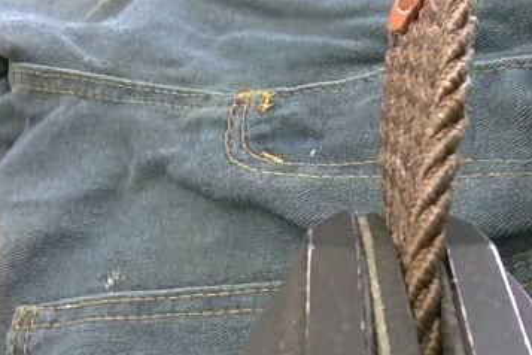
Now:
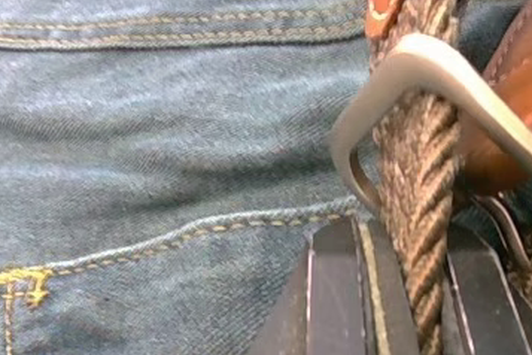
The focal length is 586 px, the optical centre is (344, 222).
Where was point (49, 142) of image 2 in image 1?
[281, 17]
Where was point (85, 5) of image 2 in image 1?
out of view
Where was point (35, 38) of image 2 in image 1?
out of view
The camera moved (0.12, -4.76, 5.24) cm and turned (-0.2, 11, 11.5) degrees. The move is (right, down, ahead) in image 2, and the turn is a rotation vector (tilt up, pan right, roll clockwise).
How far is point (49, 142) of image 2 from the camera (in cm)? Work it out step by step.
Match in image 1: (281, 17)
Lens distortion: small
With the camera's turn undone = (281, 17) rotated by (0.2, -11, -11.5) degrees = (121, 34)
Parallax in y = 34 - 142 = -108 px
Pixels from centre = 34 - 222 = -188 px
Depth = (focal length * move down - pixels from centre * move ahead) / parallax = (586 * (-4.76) - (-188) * 5.24) / (-108) = (-2789.36 - (-985.12)) / (-108) = -1804.24 / (-108) = 16.7 cm
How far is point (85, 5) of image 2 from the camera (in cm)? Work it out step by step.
Match in image 1: out of view, so can't triangulate
Depth by eye ~ 19.3 cm
